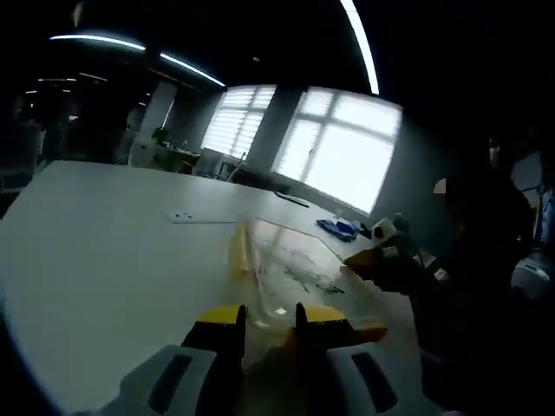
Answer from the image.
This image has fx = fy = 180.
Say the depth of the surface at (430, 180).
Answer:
It's about 5.5 ft away.
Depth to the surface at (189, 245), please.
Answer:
Its depth is about 1.0 ft.
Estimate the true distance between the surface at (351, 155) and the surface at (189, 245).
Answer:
The distance is about 8.3 ft.
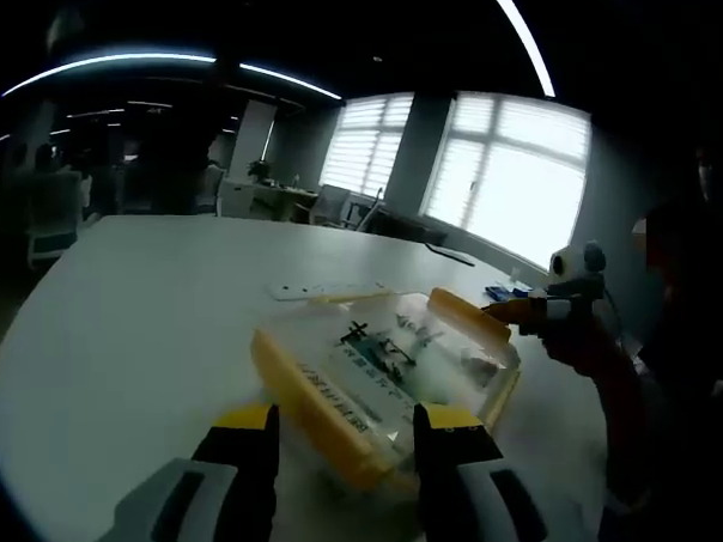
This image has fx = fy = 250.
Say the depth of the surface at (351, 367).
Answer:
It's about 0.5 ft away.
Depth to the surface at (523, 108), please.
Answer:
Its depth is about 6.2 ft.
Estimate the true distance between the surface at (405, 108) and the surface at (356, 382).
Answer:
The distance is about 12.8 ft.
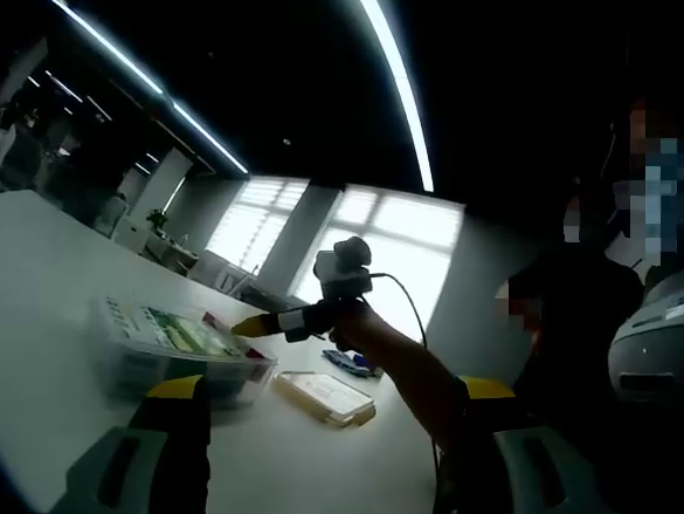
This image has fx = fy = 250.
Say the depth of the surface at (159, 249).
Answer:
It's about 9.3 ft away.
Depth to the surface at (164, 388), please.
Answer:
Its depth is about 0.2 ft.
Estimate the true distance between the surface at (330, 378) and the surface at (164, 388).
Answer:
The distance is about 1.8 ft.
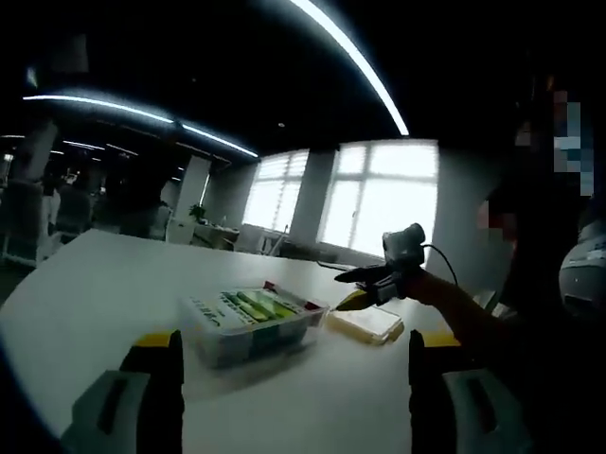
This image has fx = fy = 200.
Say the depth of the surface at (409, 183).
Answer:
It's about 7.5 ft away.
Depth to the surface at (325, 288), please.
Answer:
Its depth is about 2.7 ft.
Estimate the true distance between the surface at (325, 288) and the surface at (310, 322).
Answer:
The distance is about 1.7 ft.
